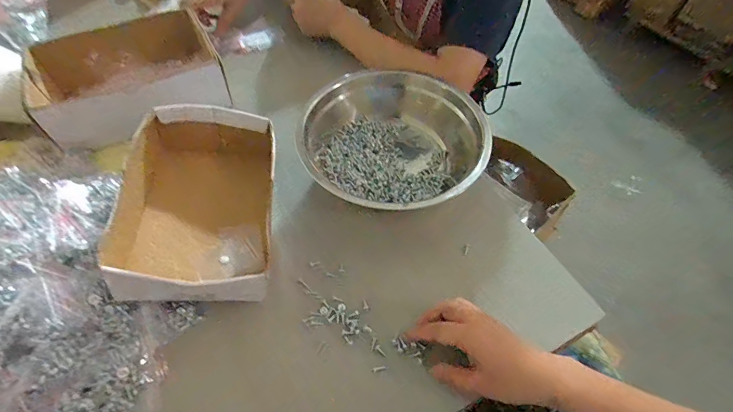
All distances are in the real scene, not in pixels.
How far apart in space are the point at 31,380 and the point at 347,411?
0.965 ft

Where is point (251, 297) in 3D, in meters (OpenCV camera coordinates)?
(-0.131, 0.105, 0.436)

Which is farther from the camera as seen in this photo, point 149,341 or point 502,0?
point 502,0

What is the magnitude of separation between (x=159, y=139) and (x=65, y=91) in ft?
0.871

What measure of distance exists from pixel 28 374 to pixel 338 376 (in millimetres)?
286

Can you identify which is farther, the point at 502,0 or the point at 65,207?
the point at 502,0

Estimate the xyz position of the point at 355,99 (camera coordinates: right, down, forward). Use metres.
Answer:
(-0.017, -0.166, 0.593)

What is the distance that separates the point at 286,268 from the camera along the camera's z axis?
46.1cm

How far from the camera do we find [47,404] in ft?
1.158

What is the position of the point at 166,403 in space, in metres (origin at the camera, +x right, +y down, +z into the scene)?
(-0.200, 0.198, 0.381)

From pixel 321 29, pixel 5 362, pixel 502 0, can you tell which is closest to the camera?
pixel 5 362

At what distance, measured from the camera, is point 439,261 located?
1.561ft

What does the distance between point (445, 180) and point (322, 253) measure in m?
0.200

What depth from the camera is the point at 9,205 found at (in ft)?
1.365

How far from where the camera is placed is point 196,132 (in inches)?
20.45

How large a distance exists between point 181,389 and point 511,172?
95.5 cm

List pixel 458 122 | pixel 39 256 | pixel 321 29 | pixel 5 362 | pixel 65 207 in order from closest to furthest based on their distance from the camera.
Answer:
pixel 5 362
pixel 39 256
pixel 65 207
pixel 458 122
pixel 321 29

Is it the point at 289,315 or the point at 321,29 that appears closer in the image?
the point at 289,315

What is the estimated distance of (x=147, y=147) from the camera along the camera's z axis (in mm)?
496

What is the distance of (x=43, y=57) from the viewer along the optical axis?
1.939 feet

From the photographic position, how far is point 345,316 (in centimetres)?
42.8

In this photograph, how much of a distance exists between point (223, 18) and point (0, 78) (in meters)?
0.366

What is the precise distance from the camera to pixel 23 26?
701 millimetres
